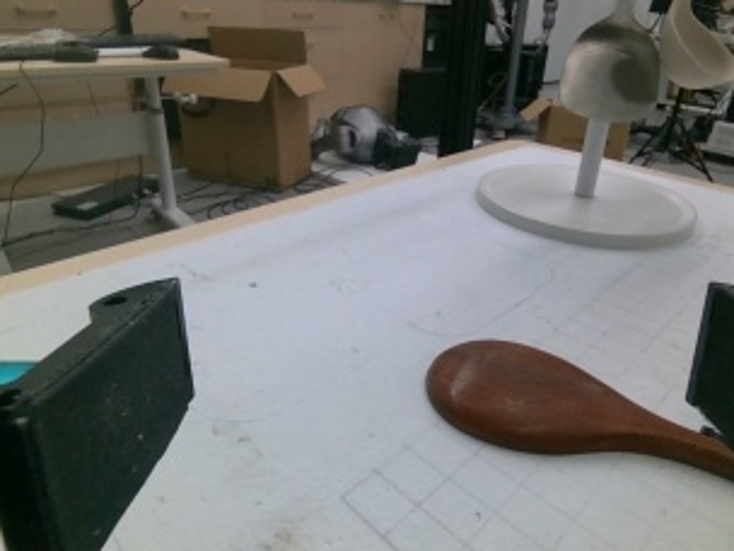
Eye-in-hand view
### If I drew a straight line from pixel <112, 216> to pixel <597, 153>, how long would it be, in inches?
around 79.1 inches

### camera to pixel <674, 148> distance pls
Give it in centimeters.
around 312.5 centimeters

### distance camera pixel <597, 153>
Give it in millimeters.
around 488 millimeters

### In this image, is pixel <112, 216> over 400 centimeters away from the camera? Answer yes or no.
no

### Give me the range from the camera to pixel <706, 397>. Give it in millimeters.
around 88 millimeters

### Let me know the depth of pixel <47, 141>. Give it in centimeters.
around 169.3 centimeters

